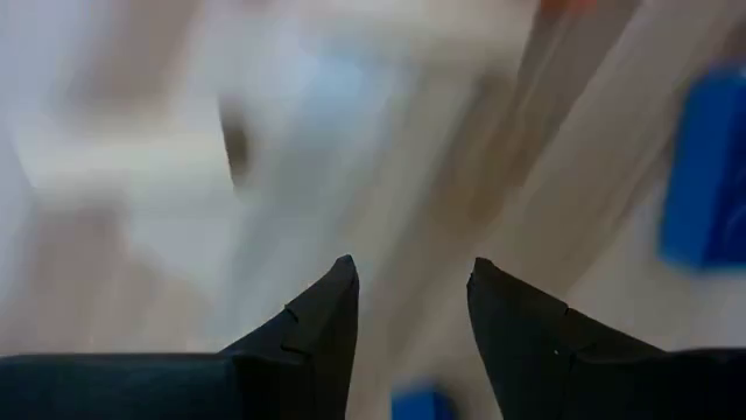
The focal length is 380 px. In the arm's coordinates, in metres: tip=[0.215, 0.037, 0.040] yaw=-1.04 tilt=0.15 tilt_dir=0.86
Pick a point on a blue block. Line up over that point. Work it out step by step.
Blue block: at (708, 166)
Going straight down, the gripper lands at: (407, 243)
Gap right in the image ≈ 0.096 m
Gap up in the image ≈ 0.031 m
Image right, in the arm's axes = (cos(yaw), sin(yaw)) = (cos(-1.04), sin(-1.04)) = (0.506, -0.862)
Image up, in the arm's axes = (-sin(yaw), cos(yaw)) = (0.862, 0.506)
Move = gap right · image right + gap up · image up = 0.096 · (0.506, -0.862) + 0.031 · (0.862, 0.506) = (0.075, -0.067) m
Goal = tip + move = (0.215, 0.037) + (0.075, -0.067) = (0.290, -0.030) m
Length of the move = √(0.075² + (-0.067)²) = 0.101 m
Lined up to begin with (within 0.02 m)? 0.101 ≥ 0.02, so no
